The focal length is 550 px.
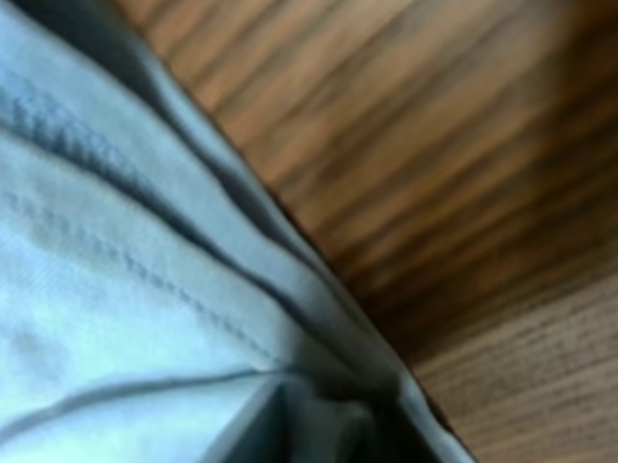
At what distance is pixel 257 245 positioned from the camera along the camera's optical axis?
0.303 feet

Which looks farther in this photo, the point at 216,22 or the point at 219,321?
the point at 219,321

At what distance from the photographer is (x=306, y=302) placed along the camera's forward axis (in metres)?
0.095

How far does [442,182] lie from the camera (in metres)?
0.078

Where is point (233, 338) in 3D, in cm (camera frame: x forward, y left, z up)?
(9.9, 1.3, -1.9)

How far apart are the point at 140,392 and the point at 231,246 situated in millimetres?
44

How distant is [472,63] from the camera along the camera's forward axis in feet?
0.223

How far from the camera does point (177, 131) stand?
88 millimetres

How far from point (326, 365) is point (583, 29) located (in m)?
0.067

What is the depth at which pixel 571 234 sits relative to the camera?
2.98 inches

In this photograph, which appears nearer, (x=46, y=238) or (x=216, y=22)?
(x=216, y=22)

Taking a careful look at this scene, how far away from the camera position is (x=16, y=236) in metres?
0.099

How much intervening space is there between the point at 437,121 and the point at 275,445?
4.7cm

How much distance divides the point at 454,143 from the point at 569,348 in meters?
0.039

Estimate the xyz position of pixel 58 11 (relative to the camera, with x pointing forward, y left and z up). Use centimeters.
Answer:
(8.2, 3.7, 3.3)

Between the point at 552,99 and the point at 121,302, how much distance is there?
7.8cm

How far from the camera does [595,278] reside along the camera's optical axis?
7.8 cm

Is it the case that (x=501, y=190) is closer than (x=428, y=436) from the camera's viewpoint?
Yes

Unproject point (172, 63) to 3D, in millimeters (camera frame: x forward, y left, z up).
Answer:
(82, 20, 25)

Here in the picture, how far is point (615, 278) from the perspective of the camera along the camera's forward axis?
0.077 meters

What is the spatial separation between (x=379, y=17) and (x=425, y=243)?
0.113 feet
